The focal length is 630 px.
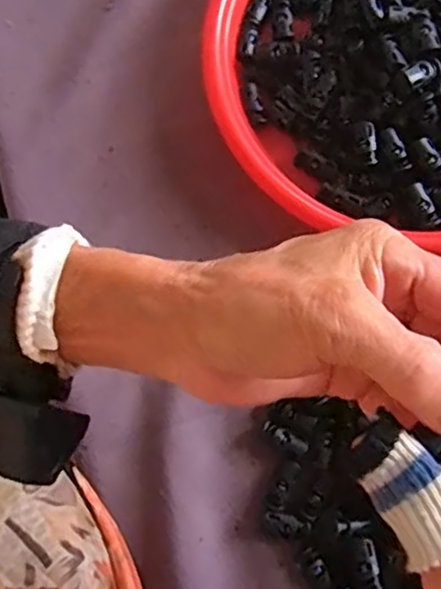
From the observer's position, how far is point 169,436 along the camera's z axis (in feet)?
1.186

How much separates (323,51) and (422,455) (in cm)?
27.8

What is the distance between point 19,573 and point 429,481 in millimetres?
210

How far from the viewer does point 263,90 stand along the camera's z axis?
15.16 inches

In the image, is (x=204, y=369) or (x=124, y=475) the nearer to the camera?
(x=204, y=369)

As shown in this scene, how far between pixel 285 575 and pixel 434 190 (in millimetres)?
231

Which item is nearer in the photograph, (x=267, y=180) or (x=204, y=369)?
(x=204, y=369)

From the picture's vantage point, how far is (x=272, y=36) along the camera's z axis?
15.36 inches

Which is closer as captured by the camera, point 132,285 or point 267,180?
point 132,285

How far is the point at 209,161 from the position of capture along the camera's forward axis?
40.1 centimetres

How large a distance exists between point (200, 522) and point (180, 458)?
0.035m

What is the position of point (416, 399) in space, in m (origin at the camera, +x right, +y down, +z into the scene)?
(0.058, 0.031, 0.183)

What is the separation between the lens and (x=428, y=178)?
356 millimetres

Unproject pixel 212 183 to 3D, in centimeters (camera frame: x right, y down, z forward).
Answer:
(-0.4, -7.1, 40.2)

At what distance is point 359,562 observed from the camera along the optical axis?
332mm

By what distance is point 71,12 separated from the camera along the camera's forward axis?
1.366 feet

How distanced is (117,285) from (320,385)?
0.278ft

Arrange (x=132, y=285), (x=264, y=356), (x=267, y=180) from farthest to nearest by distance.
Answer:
(x=267, y=180), (x=132, y=285), (x=264, y=356)

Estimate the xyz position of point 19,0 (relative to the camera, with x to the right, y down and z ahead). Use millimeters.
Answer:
(-132, -196, 425)

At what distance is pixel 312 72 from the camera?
373 mm

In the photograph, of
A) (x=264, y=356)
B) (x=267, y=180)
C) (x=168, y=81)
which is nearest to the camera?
(x=264, y=356)

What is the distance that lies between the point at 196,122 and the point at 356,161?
10.7 centimetres

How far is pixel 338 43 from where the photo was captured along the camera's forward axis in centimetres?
37.8
